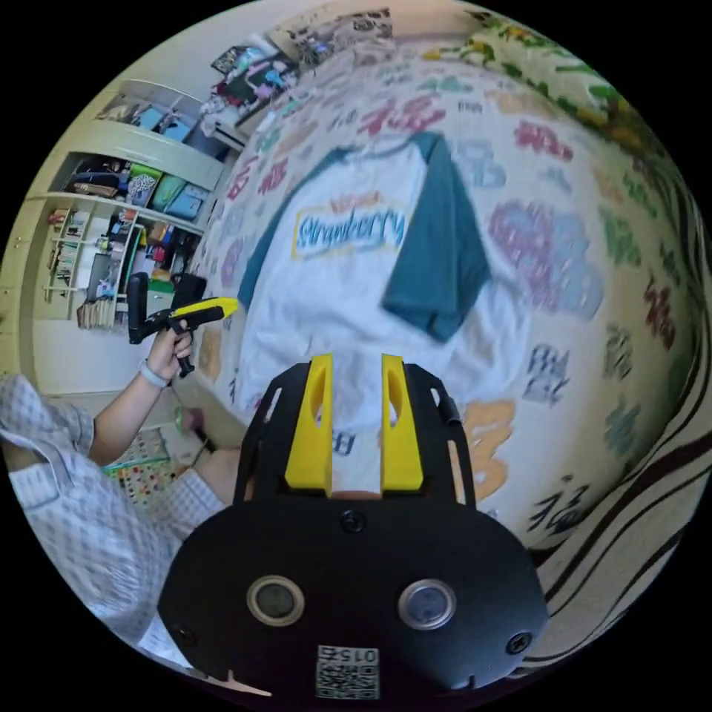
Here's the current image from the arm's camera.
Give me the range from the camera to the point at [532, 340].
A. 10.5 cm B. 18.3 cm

B

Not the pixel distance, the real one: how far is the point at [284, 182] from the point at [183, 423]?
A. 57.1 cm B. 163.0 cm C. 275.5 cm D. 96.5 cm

B

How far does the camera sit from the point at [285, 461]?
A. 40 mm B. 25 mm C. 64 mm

C

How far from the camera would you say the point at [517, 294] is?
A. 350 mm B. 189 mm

B

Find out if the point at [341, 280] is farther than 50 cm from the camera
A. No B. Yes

A

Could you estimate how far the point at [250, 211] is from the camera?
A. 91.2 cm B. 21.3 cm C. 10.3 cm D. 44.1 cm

D

